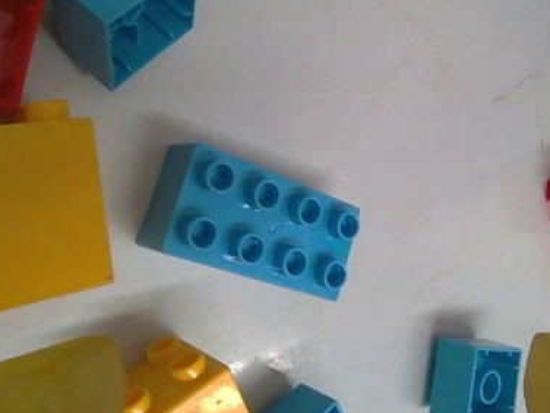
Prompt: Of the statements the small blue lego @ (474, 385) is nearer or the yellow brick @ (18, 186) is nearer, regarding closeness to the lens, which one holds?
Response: the yellow brick is nearer

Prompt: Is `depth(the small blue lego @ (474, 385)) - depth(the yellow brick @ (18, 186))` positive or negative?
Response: positive

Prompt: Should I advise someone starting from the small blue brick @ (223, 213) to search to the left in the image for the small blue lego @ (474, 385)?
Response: no

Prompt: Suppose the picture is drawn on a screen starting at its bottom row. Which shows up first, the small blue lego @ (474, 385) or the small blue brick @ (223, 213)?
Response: the small blue lego

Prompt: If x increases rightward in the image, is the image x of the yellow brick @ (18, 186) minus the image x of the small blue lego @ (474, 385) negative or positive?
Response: negative

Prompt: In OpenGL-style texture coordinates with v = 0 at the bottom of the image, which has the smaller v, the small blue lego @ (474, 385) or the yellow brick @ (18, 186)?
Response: the small blue lego

